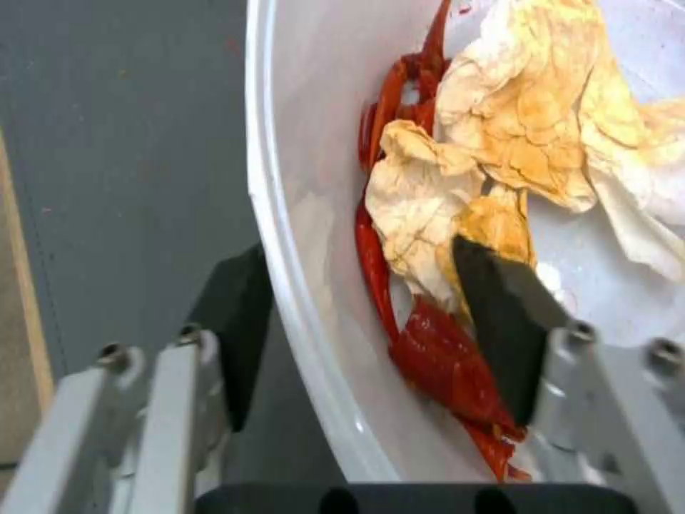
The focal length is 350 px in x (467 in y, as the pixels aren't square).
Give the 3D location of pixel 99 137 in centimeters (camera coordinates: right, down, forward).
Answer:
(-12.4, -4.6, 17.4)

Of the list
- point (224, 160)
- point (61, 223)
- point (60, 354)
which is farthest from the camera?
point (224, 160)

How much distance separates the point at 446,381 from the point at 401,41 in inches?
4.64

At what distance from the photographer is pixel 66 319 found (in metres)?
0.127

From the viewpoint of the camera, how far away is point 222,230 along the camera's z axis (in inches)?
6.60

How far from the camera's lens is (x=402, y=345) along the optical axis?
0.137 meters

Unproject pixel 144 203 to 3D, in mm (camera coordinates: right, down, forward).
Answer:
(-94, -19, 162)

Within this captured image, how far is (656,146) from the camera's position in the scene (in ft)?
0.452

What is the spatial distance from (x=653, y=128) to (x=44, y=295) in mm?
246

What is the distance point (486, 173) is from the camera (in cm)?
14.8

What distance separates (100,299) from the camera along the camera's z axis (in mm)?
135

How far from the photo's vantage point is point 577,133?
0.478 ft

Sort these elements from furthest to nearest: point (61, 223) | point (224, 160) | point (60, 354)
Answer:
point (224, 160) → point (61, 223) → point (60, 354)

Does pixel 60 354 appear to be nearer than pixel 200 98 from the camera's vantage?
Yes

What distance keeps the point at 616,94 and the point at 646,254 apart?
52 mm

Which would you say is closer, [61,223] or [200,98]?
[61,223]

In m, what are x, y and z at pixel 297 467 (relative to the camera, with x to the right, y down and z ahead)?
(-0.017, 0.058, 0.126)

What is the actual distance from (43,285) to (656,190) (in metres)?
0.238

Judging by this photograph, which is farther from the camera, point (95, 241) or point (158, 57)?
point (158, 57)

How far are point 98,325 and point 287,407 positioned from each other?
0.076 meters

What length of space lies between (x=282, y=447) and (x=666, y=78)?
209 mm

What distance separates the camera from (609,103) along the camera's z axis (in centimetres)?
14.4

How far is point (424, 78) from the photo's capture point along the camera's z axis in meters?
0.160
